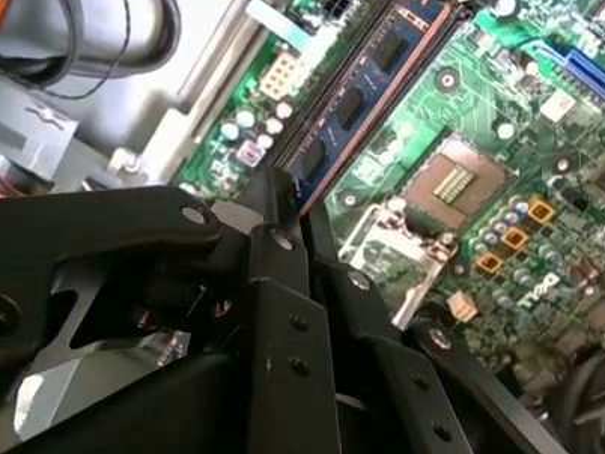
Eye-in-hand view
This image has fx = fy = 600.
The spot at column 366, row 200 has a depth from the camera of 31.0 cm.
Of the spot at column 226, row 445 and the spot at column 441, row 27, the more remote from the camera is the spot at column 441, row 27.
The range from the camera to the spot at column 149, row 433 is 6.9 cm.
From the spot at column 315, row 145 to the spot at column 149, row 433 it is 22.9 cm.
